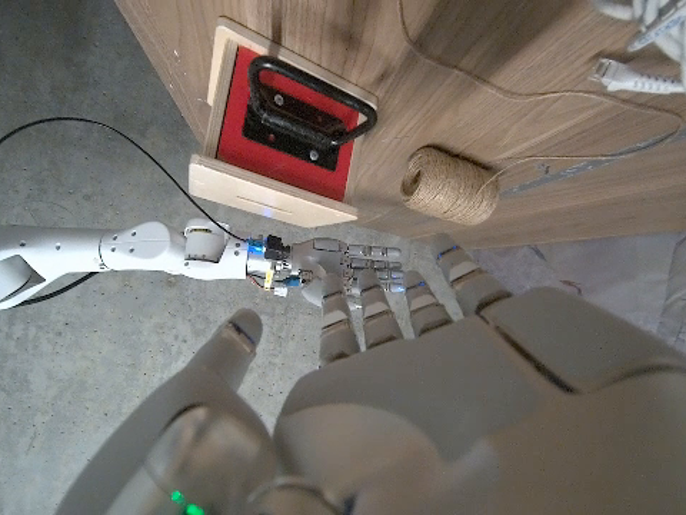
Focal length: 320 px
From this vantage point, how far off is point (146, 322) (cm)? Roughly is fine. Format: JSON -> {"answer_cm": 91}
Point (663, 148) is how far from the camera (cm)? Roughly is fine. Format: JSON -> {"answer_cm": 29}
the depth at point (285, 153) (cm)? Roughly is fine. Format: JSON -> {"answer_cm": 28}
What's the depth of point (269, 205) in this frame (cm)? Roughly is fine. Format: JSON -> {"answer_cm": 34}
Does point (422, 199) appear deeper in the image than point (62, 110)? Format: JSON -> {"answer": false}
